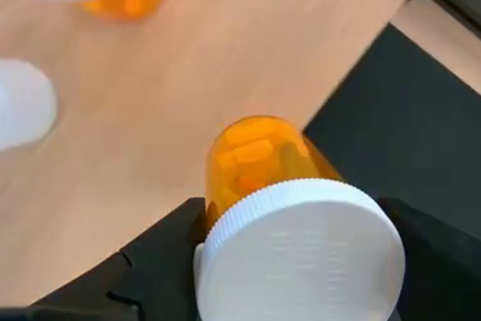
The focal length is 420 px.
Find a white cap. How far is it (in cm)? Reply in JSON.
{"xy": [300, 274], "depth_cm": 8.4}
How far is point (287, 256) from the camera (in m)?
0.082
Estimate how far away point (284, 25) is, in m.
0.168
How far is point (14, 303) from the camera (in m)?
0.178
